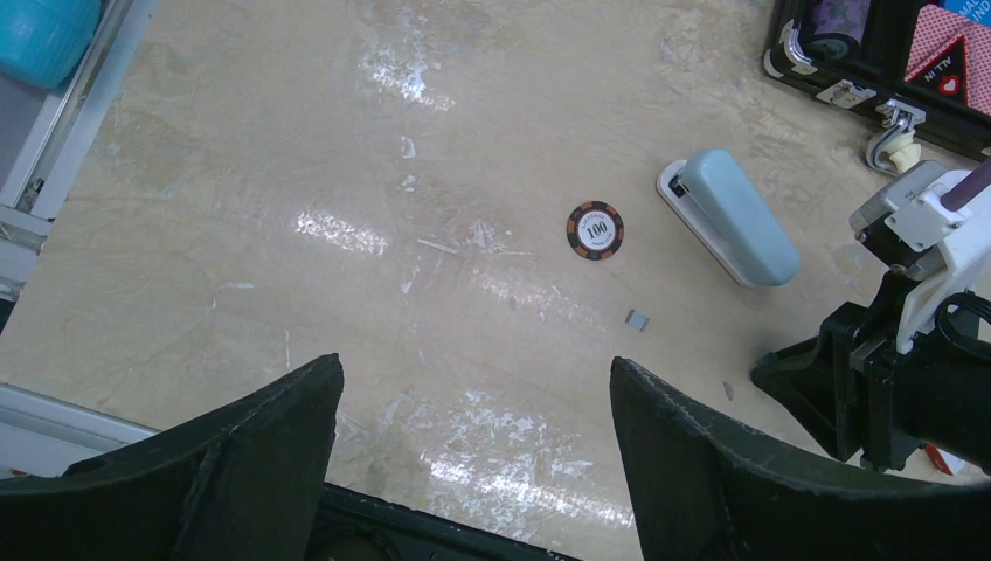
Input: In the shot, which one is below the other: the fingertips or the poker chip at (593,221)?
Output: the fingertips
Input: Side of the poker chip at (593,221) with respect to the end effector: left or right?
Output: right
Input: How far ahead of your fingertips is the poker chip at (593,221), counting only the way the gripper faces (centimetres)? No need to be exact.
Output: 18 centimetres
